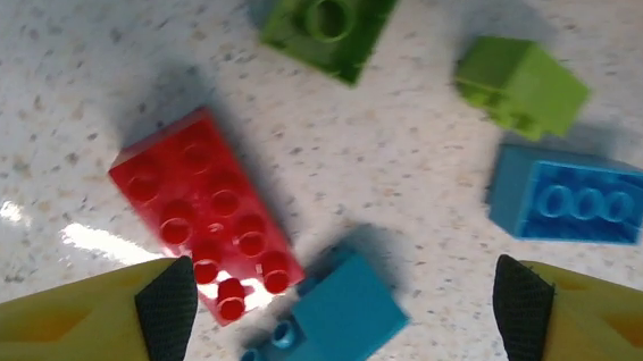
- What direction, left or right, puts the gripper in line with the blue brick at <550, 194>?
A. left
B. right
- B
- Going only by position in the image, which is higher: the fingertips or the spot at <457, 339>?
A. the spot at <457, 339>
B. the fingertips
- B
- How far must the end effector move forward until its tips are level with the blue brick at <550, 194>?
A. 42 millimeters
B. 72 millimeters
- B
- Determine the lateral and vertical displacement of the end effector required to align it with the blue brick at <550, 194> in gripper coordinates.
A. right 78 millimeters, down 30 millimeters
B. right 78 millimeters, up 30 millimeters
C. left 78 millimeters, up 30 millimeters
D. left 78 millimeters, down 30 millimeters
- A
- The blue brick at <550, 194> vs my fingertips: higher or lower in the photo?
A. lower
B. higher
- B
